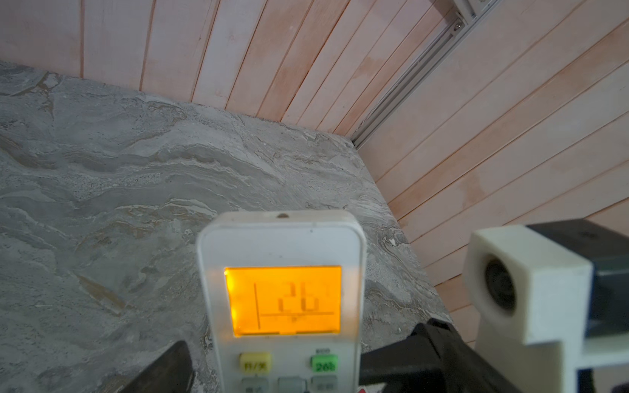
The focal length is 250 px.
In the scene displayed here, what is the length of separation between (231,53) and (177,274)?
1.137 ft

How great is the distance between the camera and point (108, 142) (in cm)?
31.8

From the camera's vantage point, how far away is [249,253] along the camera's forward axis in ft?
0.24

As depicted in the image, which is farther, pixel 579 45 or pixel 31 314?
pixel 579 45

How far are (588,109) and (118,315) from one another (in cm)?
76.7

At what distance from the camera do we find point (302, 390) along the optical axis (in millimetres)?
89

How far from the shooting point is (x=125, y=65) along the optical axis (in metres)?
0.38

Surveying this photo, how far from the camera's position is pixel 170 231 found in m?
0.30

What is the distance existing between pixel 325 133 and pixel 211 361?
1.769ft

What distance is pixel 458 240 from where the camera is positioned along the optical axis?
61.4 centimetres

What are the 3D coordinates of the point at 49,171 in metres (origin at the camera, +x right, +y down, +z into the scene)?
(-0.274, -0.024, 0.264)

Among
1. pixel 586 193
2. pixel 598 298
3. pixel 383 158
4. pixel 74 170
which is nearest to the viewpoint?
pixel 598 298

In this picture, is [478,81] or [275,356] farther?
[478,81]

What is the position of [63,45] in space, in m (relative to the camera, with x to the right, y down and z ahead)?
(-0.322, -0.181, 0.335)

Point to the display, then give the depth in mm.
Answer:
(282,299), 79 mm

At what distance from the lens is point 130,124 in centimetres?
35.1

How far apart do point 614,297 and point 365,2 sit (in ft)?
1.79

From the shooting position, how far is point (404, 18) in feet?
1.80
